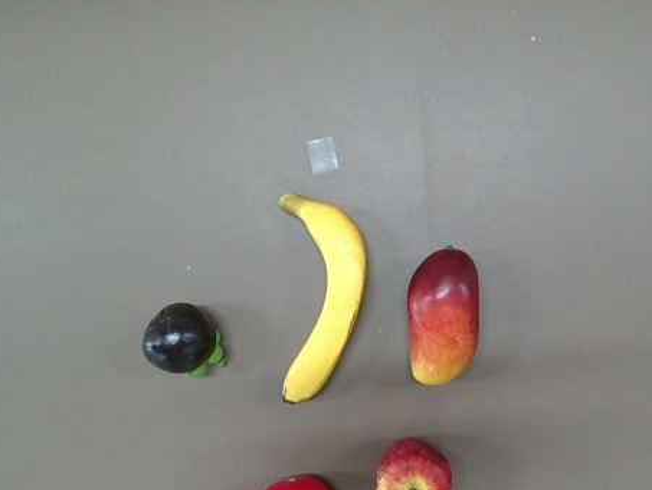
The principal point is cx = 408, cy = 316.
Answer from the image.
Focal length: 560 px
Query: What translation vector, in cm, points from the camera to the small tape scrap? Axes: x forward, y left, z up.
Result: 50.6, 7.8, 14.5
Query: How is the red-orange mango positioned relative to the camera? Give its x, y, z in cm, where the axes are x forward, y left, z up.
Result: 47.0, -2.9, 0.0
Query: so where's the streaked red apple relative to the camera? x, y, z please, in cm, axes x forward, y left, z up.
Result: 48.1, -0.4, -14.3
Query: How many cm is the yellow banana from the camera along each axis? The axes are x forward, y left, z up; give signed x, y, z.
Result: 49.3, 7.1, 1.6
